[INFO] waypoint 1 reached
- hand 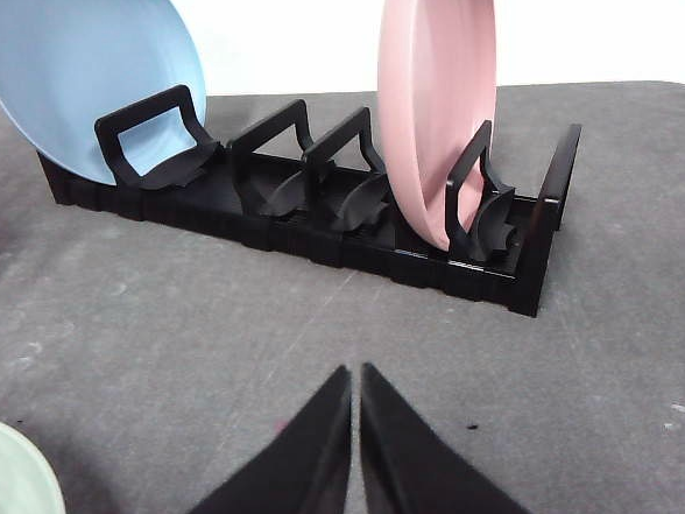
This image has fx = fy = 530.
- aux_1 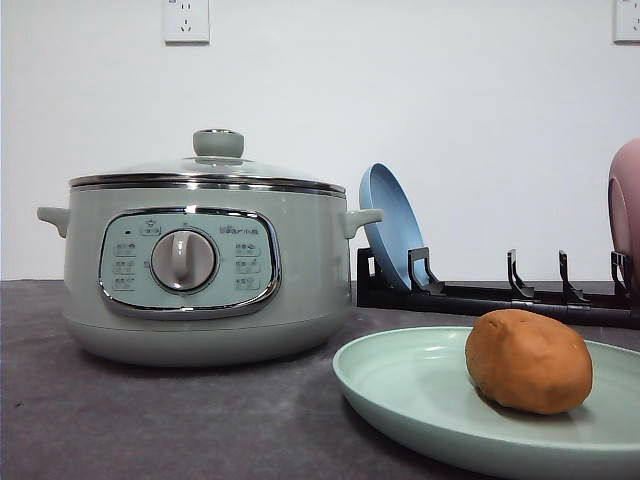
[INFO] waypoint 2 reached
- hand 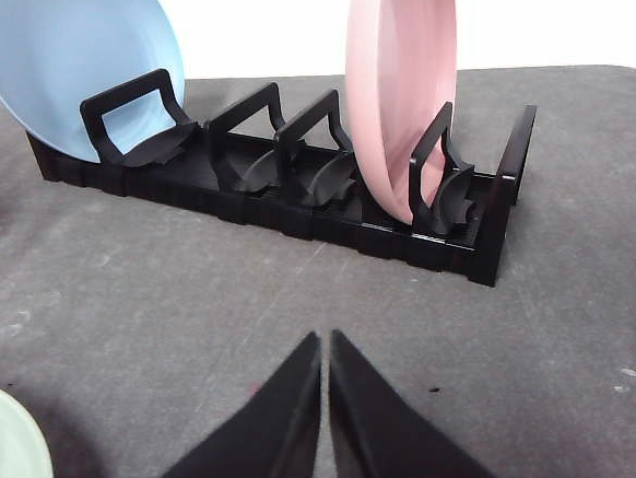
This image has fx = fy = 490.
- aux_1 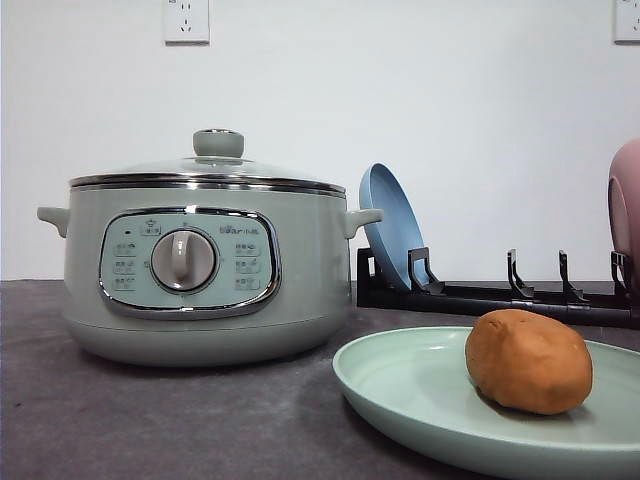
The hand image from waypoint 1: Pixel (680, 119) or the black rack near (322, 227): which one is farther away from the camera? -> pixel (680, 119)
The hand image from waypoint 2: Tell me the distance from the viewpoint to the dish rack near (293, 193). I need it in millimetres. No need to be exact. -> 360
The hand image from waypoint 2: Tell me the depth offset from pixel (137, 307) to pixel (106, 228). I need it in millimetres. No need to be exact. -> 77
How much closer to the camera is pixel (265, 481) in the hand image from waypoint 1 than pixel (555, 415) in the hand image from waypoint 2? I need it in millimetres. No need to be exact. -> 163
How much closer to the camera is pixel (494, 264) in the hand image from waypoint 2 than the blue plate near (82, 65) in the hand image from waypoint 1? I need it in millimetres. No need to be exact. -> 128
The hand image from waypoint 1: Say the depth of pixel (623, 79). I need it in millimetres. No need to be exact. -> 682
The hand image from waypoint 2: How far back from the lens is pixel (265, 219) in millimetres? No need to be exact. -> 374
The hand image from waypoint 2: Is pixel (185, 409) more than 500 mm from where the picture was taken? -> no
